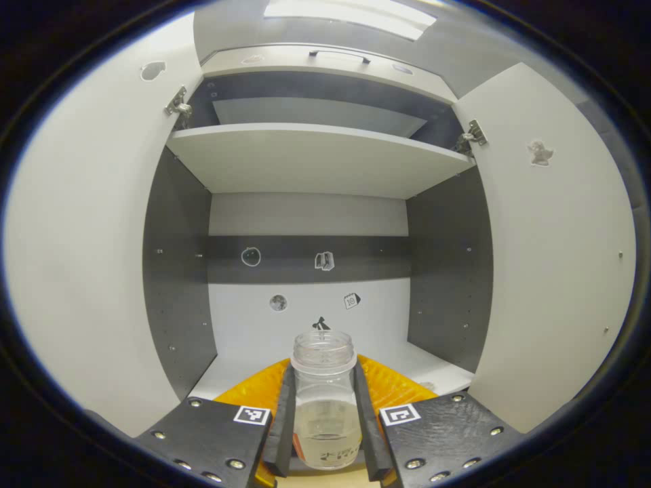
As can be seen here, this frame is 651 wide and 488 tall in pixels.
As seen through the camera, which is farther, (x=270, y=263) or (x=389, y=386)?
(x=270, y=263)

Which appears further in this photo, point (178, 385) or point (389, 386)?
point (178, 385)

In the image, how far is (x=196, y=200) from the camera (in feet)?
1.213

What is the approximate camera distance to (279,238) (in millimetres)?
473

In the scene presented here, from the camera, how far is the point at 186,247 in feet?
1.069

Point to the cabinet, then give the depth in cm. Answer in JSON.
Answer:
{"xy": [311, 163], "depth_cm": 35.1}

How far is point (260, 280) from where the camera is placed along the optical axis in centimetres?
45.5

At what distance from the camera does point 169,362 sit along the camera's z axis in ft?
0.643

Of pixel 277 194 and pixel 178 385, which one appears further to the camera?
pixel 277 194

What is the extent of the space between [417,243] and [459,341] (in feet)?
0.953

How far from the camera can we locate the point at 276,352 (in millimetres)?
445

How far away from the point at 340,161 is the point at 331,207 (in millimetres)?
172

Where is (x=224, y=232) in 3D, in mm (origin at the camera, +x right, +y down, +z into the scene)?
(-227, -31, 447)

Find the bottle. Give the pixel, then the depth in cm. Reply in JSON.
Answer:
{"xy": [325, 407], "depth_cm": 9.0}

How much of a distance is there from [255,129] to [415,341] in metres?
0.623

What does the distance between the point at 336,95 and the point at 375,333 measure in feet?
2.073

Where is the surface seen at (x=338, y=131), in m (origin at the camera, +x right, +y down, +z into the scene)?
(0.018, -0.178, 0.264)

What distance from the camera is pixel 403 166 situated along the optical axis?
1.175 feet

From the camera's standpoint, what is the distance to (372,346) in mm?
501
